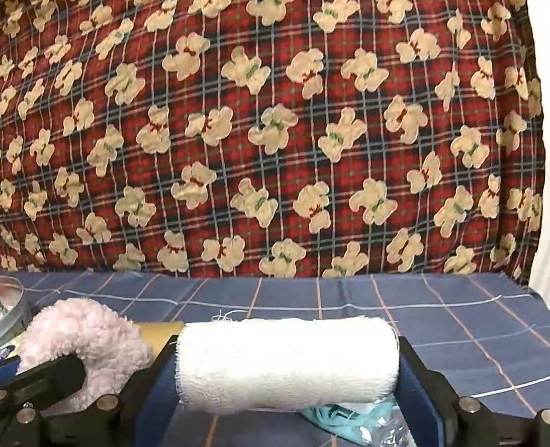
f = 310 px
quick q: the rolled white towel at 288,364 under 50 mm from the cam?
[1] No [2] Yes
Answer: 1
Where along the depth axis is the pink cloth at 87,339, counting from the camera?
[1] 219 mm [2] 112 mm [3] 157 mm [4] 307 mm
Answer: 2
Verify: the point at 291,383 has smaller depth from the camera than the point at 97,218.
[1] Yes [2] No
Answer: 1
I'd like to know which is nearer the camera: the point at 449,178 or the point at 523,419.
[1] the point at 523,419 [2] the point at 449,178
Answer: 1
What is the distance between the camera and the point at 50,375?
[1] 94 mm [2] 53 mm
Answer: 1
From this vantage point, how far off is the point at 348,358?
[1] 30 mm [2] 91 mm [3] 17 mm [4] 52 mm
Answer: 2
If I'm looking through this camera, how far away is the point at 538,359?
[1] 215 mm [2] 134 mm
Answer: 1
